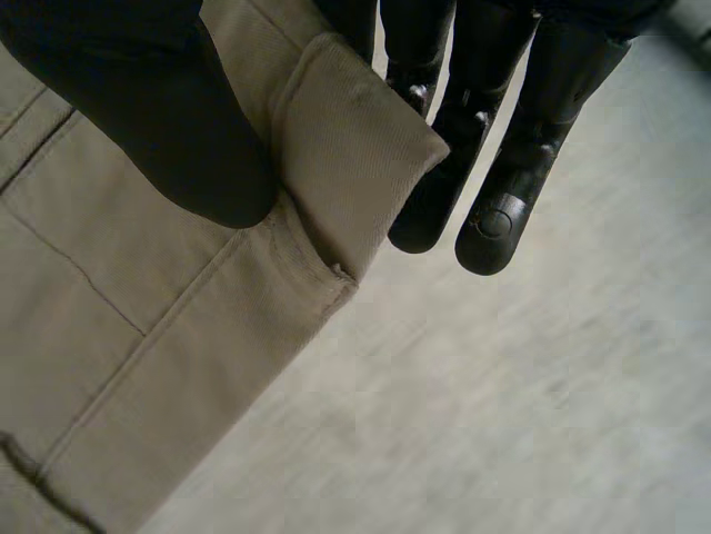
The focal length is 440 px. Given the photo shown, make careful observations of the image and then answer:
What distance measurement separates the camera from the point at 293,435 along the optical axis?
511mm

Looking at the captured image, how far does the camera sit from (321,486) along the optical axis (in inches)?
19.55

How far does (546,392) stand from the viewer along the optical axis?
0.604 meters

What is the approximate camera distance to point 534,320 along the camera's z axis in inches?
25.13

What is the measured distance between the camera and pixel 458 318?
616mm

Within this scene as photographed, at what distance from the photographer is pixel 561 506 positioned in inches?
21.64

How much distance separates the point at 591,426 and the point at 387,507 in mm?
311

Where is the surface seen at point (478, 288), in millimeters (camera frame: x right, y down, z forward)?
(185, 37, 639)

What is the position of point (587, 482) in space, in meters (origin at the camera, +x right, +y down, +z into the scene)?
(0.309, 0.287, 0.569)

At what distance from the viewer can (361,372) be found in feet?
1.835

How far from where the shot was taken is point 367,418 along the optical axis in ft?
1.765

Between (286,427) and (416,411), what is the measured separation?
164 millimetres

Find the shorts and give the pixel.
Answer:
(143, 357)

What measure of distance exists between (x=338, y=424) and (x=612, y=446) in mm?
385

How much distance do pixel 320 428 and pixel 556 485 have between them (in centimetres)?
31.5
